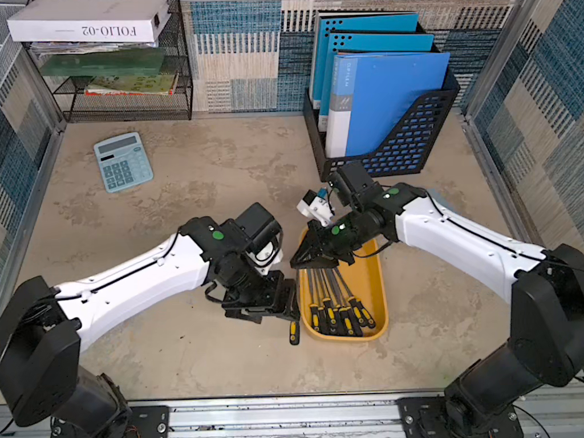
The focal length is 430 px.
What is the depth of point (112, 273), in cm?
49.4
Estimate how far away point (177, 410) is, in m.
0.786
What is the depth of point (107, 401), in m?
0.608
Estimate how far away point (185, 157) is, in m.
1.150
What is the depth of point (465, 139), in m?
1.185
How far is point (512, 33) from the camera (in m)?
1.042
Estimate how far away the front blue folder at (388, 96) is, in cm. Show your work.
Real span ~ 19.7 cm
Edges: (388, 52), (388, 141)
Apparent span = 141 - 52 = 89 px
Depth = focal length * real span / apparent span = 430 * 19.7 / 89 = 95.2 cm
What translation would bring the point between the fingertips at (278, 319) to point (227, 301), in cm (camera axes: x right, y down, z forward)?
-8.7, -4.8, -4.6
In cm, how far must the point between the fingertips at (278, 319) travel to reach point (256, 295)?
11.2
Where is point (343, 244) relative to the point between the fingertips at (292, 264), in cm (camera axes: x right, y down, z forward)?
7.9, -5.5, -8.2
